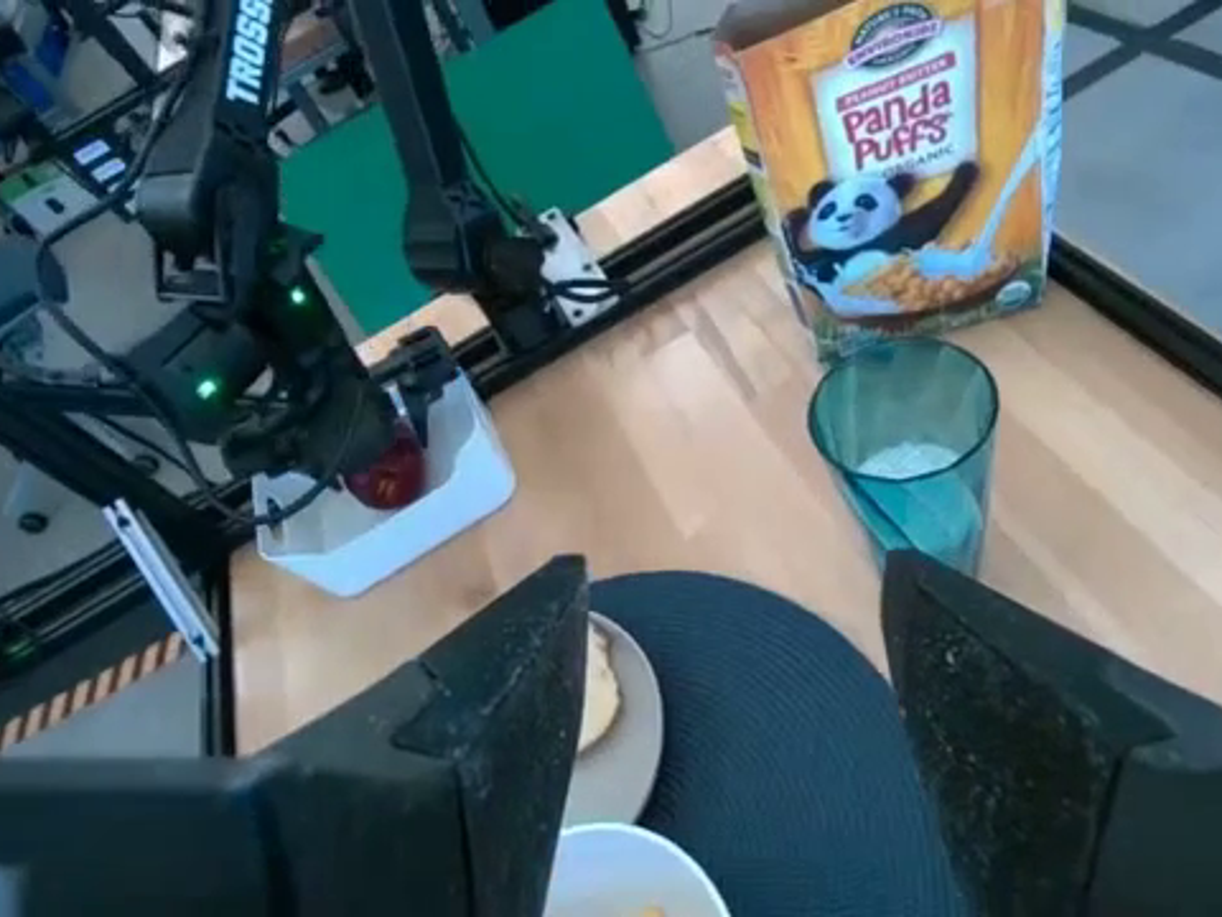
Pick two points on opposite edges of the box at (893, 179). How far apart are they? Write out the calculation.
Actual size ~ 20.0 cm
Endpoints: (752, 179), (1055, 179)
Apparent size = 1055 - 752 = 303 px
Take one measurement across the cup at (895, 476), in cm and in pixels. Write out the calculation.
Actual size ~ 11.0 cm
Endpoints: (887, 550), (910, 342)
Apparent size = sqrt((910 - 887)**2 + (550 - 342)**2) = 209 px
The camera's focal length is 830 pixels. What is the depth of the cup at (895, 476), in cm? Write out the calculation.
Depth = focal length * actual size / apparent size = 830 * 11.0 / 209 = 43.7 cm
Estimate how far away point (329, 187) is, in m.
1.767
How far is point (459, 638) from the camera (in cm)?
7.9
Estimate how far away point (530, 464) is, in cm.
70.2
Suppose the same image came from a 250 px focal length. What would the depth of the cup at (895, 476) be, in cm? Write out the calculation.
Depth = focal length * actual size / apparent size = 250 * 11.0 / 209 = 13.2 cm
